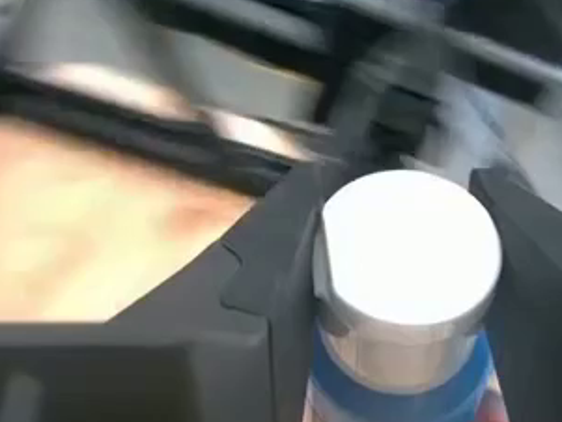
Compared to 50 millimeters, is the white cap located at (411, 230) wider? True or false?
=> false
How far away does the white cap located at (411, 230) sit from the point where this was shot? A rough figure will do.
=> about 9 centimeters
